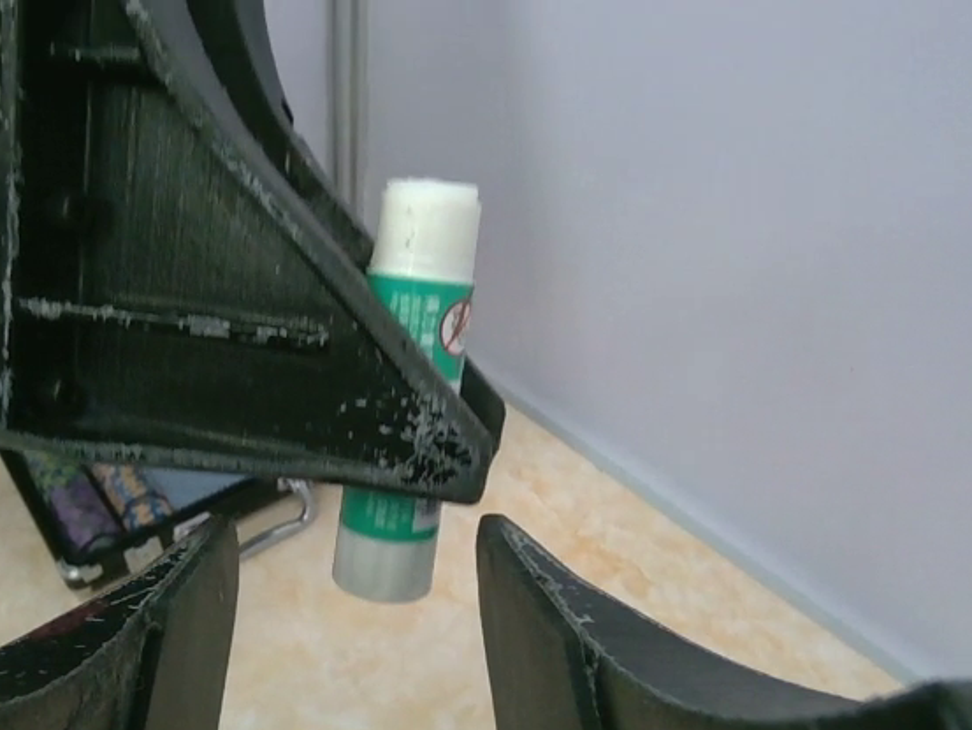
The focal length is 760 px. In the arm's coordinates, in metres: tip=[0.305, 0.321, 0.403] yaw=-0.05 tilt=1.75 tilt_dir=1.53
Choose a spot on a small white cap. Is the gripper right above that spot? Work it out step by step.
Small white cap: pixel (431, 210)
Going straight down, the gripper lands at: (358, 532)
Offset right in the picture ≈ 0.009 m
Offset up in the picture ≈ 0.018 m
Picture right, in the arm's axes = (cos(yaw), sin(yaw)) = (cos(-0.05), sin(-0.05)) = (0.999, -0.050)
Picture up, in the arm's axes = (-sin(yaw), cos(yaw)) = (0.050, 0.999)
Move = offset right * picture right + offset up * picture up = 0.009 * (0.999, -0.050) + 0.018 * (0.050, 0.999) = (0.010, 0.018) m
New position = tip + move = (0.305, 0.321) + (0.010, 0.018) = (0.315, 0.339) m
Distance to move = sqrt(0.010^2 + 0.018^2) = 0.021 m
Lined up (within 0.02 m)? 0.021 >= 0.02, so no
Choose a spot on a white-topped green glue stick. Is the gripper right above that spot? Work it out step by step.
White-topped green glue stick: pixel (422, 268)
Going straight down, the gripper lands at: (358, 532)
Offset right in the picture ≈ 0.008 m
Offset up in the picture ≈ 0.013 m
Picture right, in the arm's axes = (cos(yaw), sin(yaw)) = (cos(-0.05), sin(-0.05)) = (0.999, -0.050)
Picture up, in the arm's axes = (-sin(yaw), cos(yaw)) = (0.050, 0.999)
Move = offset right * picture right + offset up * picture up = 0.008 * (0.999, -0.050) + 0.013 * (0.050, 0.999) = (0.009, 0.013) m
New position = tip + move = (0.305, 0.321) + (0.009, 0.013) = (0.314, 0.334) m
Distance to move = sqrt(0.009^2 + 0.013^2) = 0.016 m
Lined up (within 0.02 m)? 0.016 < 0.02, so yes
